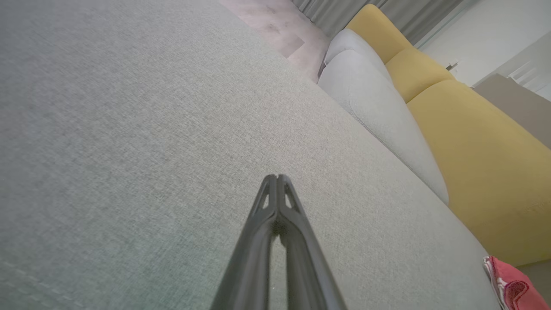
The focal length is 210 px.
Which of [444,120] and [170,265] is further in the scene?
[444,120]

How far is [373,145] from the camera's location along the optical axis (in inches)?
15.25

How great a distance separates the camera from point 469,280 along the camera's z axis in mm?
318

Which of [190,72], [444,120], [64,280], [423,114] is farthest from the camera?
[423,114]

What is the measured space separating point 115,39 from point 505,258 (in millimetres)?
1165

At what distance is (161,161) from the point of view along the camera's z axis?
0.147 meters

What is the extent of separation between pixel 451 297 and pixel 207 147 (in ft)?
1.159

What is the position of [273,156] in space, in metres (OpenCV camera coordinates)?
(-0.002, -0.008, 0.208)

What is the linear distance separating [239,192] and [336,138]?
7.54 inches

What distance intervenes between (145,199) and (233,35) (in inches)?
11.40

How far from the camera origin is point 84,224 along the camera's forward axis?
111 millimetres

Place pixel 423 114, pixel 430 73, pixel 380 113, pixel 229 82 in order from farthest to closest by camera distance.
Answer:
pixel 430 73, pixel 423 114, pixel 380 113, pixel 229 82

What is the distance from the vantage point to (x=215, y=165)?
0.168 m

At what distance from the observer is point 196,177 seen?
15.5cm

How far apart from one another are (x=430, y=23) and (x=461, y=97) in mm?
2598

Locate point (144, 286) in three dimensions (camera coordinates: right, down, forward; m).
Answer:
(-0.073, 0.068, 0.114)

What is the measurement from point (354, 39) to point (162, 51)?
6.701 feet

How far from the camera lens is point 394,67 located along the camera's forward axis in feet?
6.945

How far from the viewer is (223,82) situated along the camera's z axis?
227 mm

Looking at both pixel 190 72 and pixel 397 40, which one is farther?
pixel 397 40

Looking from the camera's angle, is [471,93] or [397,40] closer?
[471,93]

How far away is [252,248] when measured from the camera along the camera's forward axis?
6.4cm

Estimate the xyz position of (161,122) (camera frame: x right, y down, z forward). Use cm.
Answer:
(-8.9, -3.3, 16.1)
